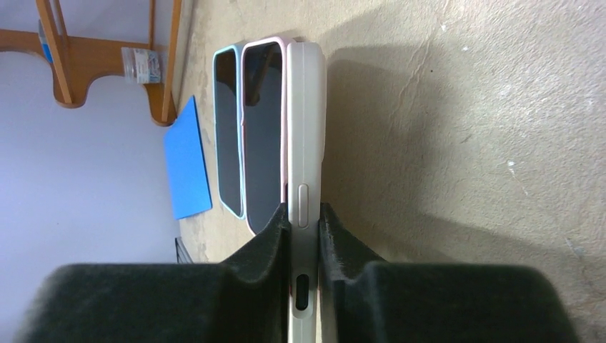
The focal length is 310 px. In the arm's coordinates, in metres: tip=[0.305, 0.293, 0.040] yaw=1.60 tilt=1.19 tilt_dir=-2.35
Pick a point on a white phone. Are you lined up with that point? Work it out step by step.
White phone: at (306, 61)
Where the gripper would land if lowered vertically: (351, 201)
Error right in the picture ≈ 0.032 m, ignoring height (the point only appears left of the landing spot because of the viewpoint)
Error up in the picture ≈ 0.061 m
Picture right, in the arm's axes = (cos(yaw), sin(yaw)) = (cos(1.60), sin(1.60)) = (-0.029, 1.000)
Picture up, in the arm's axes = (-sin(yaw), cos(yaw)) = (-1.000, -0.029)
Move = error right · picture right + error up · picture up = 0.032 · (-0.029, 1.000) + 0.061 · (-1.000, -0.029) = (-0.062, 0.030) m
New position = tip + move = (0.305, 0.293) + (-0.062, 0.030) = (0.243, 0.323) m
Length of the move = √((-0.062)² + 0.030²) = 0.069 m
Lined up (within 0.02 m)? 0.069 ≥ 0.02, so no
